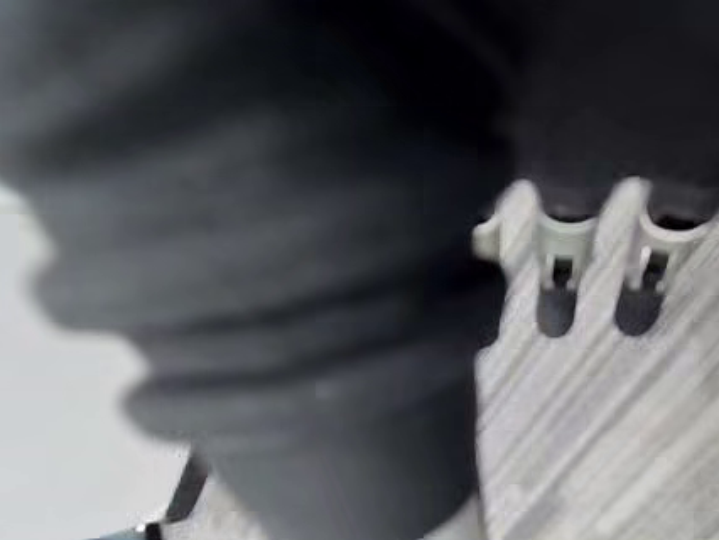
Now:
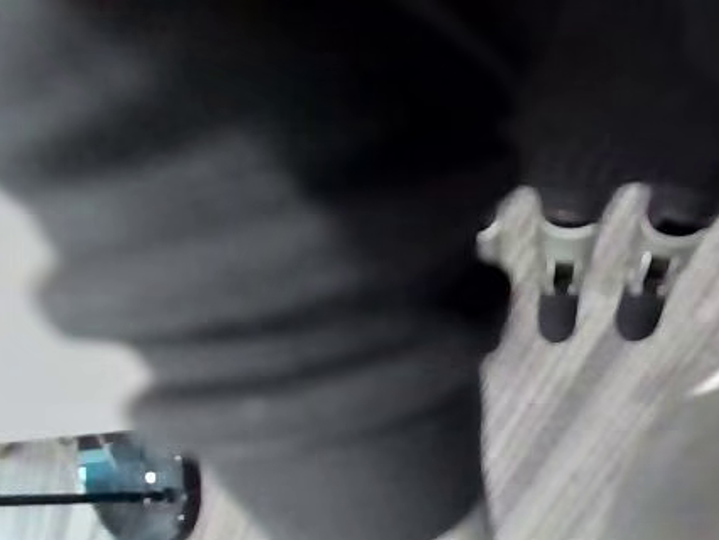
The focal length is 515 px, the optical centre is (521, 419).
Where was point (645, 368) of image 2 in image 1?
out of view
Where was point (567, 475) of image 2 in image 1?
out of view
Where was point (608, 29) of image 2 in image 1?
on the gripper
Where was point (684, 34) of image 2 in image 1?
on the gripper
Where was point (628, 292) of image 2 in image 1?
on the gripper
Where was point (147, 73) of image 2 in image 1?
on the gripper
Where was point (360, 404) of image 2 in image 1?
on the gripper
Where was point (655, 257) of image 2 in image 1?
on the gripper
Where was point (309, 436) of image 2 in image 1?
on the gripper
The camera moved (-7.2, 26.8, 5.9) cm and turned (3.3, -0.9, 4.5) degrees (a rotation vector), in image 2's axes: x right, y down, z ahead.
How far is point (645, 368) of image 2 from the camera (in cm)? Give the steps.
Match in image 1: out of view, so can't triangulate
Depth ≈ 59.8 cm
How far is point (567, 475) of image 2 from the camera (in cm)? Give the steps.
Match in image 1: out of view, so can't triangulate
Depth ≈ 65.8 cm
